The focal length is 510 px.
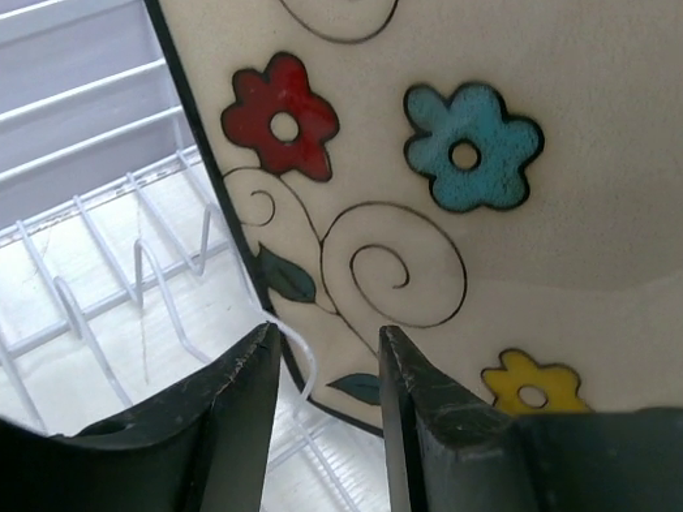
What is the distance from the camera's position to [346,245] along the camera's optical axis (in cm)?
15.6

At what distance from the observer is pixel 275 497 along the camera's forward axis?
0.227 m

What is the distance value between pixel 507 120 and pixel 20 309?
0.238 m

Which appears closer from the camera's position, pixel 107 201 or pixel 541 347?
pixel 541 347

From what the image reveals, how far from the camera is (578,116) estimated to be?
0.099 metres

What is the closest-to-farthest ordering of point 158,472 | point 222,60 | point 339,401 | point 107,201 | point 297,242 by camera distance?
point 158,472, point 222,60, point 297,242, point 339,401, point 107,201

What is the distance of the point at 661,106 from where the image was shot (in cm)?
9.0

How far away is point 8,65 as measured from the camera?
8.21 inches

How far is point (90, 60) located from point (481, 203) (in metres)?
0.193

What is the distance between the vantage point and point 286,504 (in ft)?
0.743

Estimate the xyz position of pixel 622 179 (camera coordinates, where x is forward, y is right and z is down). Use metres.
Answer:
(0.100, 0.055, -0.015)

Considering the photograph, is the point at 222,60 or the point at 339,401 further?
the point at 339,401

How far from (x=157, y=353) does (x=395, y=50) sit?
0.190 metres

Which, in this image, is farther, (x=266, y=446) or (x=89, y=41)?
(x=89, y=41)

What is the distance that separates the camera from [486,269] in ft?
0.428

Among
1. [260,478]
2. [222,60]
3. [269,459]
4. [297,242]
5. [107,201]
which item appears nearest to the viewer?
[260,478]

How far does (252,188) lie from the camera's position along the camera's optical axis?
0.168 m

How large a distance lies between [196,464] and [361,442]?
18.5 cm

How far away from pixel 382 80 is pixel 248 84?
1.69 inches

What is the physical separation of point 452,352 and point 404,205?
0.162ft

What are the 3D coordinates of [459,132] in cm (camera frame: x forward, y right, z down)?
(11.7, 2.7, -2.8)

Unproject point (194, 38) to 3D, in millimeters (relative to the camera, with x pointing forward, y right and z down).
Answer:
(146, -41, -61)

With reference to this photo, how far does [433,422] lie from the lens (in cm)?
7.4
